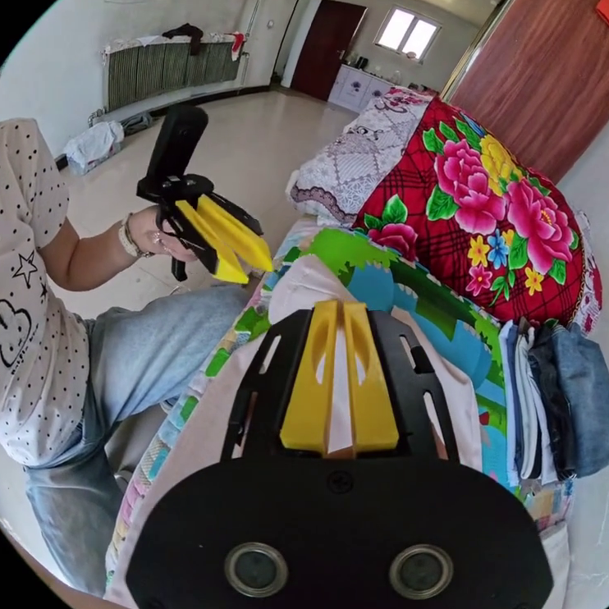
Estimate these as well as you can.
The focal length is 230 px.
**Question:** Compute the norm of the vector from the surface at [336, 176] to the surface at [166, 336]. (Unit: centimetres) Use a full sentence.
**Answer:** The segment joining the surface at [336, 176] and the surface at [166, 336] has a length of 56.9 cm.

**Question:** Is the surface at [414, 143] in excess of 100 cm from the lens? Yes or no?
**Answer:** No

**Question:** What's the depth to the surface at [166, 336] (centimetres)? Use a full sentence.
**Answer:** Along the camera's viewing axis, the surface at [166, 336] is 50.2 cm out.

